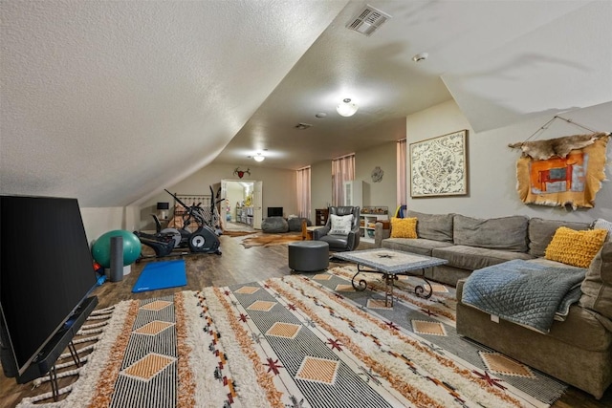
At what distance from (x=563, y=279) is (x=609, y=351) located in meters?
0.39

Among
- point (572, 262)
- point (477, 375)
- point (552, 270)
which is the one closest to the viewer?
point (477, 375)

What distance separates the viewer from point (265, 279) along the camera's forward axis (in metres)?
3.25

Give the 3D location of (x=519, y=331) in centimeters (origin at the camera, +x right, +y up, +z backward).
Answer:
(132, -78, -156)

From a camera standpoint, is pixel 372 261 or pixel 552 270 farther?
pixel 372 261

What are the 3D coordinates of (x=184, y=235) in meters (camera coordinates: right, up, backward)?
(-2.35, -0.61, -4.88)

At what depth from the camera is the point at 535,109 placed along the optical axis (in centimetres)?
297

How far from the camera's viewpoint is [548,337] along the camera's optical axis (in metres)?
1.44

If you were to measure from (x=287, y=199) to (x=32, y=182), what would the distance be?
9629 mm

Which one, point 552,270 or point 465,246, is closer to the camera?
point 552,270

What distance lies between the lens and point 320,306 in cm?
238

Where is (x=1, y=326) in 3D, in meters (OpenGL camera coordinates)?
(-0.87, -0.35, -0.72)

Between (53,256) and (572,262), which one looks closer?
(53,256)

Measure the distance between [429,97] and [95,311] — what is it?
4883 mm

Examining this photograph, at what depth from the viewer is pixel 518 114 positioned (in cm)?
311

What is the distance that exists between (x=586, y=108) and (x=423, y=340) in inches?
119

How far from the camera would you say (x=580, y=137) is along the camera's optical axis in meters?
2.66

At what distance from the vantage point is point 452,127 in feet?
13.0

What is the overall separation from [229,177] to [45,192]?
825 cm

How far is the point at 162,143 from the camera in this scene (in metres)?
2.47

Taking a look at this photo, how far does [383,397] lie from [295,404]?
1.46ft

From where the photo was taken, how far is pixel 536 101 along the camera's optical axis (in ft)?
9.55

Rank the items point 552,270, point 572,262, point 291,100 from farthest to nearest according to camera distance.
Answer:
point 291,100, point 572,262, point 552,270
